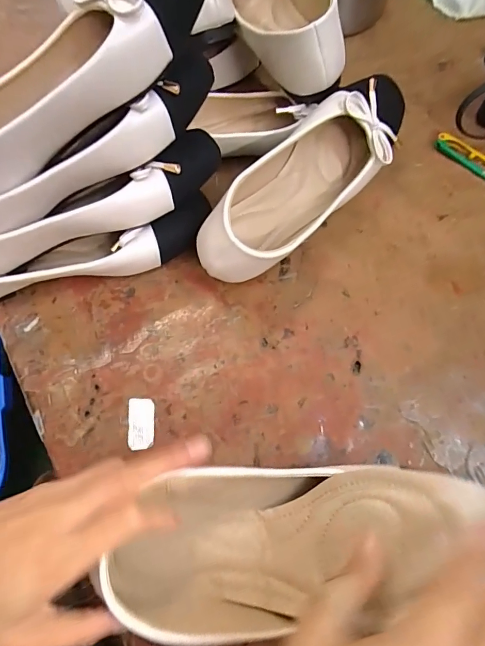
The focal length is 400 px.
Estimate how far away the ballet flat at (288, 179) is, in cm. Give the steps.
Edges: (204, 269), (401, 91)
True size ~ 23.6 cm
Size in pixels = sqrt((401 - 204)**2 + (269 - 91)**2) = 266 px
Distance = focal length * true size / size in pixels = 400 * 23.6 / 266 = 35.5 cm
